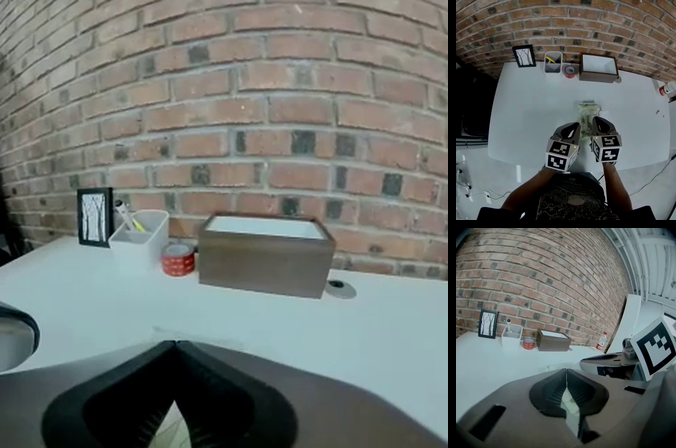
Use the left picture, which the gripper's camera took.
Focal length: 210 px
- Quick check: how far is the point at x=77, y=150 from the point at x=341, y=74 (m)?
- 0.594m
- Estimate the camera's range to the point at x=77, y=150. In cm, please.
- 44.2cm
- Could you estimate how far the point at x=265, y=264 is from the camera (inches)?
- 12.2in
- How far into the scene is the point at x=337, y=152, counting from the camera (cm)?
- 35.9cm
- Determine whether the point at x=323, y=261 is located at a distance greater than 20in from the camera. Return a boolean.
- false
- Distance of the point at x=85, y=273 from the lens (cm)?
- 35.3cm
